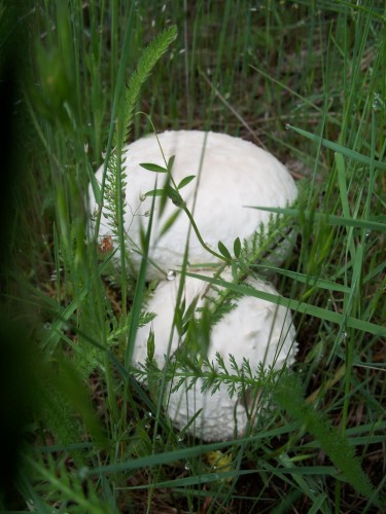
- In the actual world, the mushroom cap at (215, 194) is how far from the smaller white mushroom at (225, 339) (meters)? Number only.
= 0.086
- How far do you reckon the surface at (237, 182) is from the surface at (12, 48) (meters)? Number only.
= 0.263
- Measure the straight-line distance from the surface at (268, 177) to the surface at (54, 110). In meters, please. Number only.
= 0.250
- The surface at (268, 177) — depth (meters)? Number only.
= 0.547
- Report the depth value at the smaller white mushroom at (225, 339). In meters, please. Number only.
= 0.504
- Is the mushroom cap at (215, 194) nearer than 0.2 m to the camera or not? Yes or no?
= no
